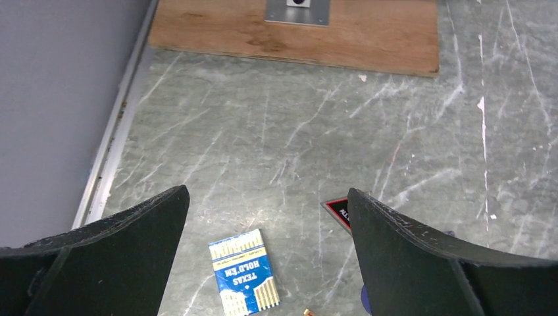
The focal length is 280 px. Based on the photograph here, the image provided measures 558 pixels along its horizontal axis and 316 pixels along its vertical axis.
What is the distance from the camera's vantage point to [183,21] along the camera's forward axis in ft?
1.438

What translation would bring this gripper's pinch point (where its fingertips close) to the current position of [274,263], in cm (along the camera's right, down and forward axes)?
(0.1, 11.2, 20.8)

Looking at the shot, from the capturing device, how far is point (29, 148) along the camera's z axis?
0.324 metres

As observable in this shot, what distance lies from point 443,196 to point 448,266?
368mm

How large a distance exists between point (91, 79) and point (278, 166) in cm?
29.1

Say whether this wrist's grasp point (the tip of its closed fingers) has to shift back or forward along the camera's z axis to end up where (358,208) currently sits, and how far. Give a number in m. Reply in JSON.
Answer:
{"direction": "back", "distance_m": 0.022}

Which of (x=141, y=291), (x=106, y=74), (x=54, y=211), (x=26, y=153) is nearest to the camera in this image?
(x=141, y=291)

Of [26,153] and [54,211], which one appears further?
[54,211]

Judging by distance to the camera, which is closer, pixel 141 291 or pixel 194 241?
pixel 141 291

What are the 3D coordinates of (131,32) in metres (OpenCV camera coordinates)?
(-0.243, -0.211, 0.467)

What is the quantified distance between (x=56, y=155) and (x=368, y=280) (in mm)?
410

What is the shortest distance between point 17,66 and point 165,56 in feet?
0.602

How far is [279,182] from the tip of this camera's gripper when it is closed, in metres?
0.236

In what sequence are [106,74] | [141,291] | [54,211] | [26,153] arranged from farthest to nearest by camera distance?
1. [106,74]
2. [54,211]
3. [26,153]
4. [141,291]

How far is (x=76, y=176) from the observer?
398 mm

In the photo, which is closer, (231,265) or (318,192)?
(231,265)

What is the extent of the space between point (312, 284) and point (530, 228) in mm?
295

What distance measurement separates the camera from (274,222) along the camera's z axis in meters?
0.370

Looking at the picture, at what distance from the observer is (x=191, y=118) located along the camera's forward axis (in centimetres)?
40.9

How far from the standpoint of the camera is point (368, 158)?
1.290 feet

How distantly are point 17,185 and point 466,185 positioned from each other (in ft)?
1.821

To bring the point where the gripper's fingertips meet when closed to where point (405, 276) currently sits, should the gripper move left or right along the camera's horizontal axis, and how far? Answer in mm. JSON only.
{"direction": "right", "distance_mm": 43}

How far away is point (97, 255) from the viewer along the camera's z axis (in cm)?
7.6

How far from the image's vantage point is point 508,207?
0.375 metres

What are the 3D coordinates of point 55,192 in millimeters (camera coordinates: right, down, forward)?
(-291, 43, 367)

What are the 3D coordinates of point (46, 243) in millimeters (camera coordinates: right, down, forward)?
(-62, 22, 76)

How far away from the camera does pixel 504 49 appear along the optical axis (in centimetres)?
44.1
